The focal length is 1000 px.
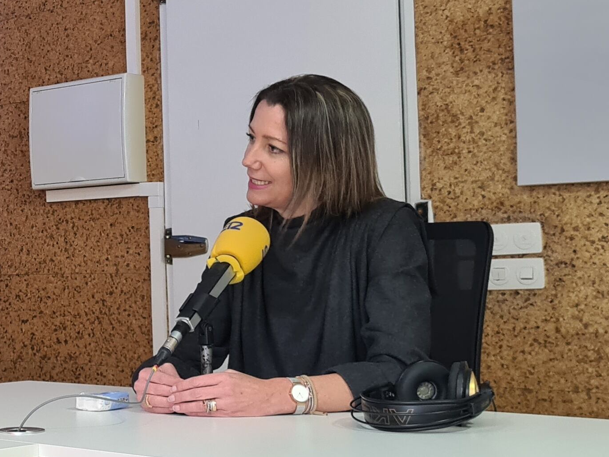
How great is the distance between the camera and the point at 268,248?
2.01 m

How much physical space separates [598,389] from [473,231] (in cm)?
88

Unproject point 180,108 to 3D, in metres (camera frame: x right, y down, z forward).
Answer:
(-0.44, -0.42, 3.52)

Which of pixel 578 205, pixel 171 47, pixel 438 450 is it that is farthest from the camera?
pixel 171 47

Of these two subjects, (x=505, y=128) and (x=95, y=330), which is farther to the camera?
(x=95, y=330)

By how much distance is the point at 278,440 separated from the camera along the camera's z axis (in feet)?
4.84

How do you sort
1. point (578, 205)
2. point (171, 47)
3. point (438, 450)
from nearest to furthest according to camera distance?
point (438, 450), point (578, 205), point (171, 47)

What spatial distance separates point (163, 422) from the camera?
5.58ft

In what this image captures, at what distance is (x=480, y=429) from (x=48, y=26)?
2924 mm

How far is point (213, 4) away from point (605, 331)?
171 centimetres

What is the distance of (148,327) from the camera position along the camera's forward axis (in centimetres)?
361

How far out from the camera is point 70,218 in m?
3.88

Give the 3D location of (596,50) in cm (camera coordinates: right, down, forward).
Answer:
(77, -47, 264)

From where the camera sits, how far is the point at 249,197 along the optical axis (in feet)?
6.79

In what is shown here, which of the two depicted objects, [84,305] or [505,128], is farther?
[84,305]

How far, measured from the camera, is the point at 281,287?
6.73 ft

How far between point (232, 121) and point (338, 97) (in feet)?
4.44

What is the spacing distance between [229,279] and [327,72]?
1.54 meters

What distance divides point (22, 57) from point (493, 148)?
6.85ft

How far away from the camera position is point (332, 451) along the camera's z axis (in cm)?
138

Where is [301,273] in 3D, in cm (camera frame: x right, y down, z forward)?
(-1, 9, 203)

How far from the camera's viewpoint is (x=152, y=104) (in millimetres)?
3624
